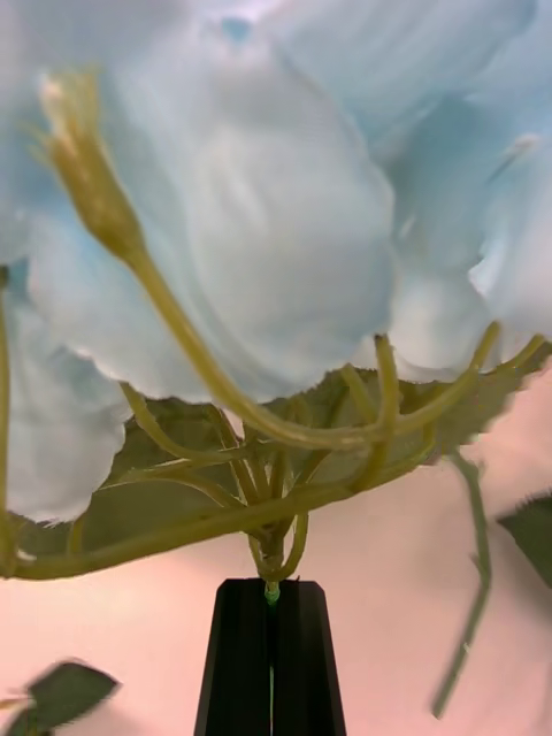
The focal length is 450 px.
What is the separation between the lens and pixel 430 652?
11.54 inches

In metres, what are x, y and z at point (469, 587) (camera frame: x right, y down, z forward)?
(0.127, 0.142, 0.290)

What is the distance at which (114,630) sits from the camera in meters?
0.287

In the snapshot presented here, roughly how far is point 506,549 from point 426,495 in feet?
0.214

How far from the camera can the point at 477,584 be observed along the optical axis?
29.0cm

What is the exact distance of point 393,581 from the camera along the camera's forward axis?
0.947 ft

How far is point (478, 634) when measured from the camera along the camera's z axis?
11.53 inches

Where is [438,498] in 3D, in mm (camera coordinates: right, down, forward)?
(105, 83, 285)

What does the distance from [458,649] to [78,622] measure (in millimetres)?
247

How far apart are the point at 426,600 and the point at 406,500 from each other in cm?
6.9

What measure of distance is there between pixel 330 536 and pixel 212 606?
0.289 ft

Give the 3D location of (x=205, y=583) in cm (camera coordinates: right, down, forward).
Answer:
(-4.3, 13.7, 28.6)

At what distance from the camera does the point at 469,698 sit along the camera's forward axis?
296 millimetres

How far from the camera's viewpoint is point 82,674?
285 mm

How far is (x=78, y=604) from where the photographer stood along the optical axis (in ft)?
0.935

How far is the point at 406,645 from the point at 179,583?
6.04 inches

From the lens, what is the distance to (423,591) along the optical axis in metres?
0.290

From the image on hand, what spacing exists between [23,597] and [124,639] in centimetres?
7.0
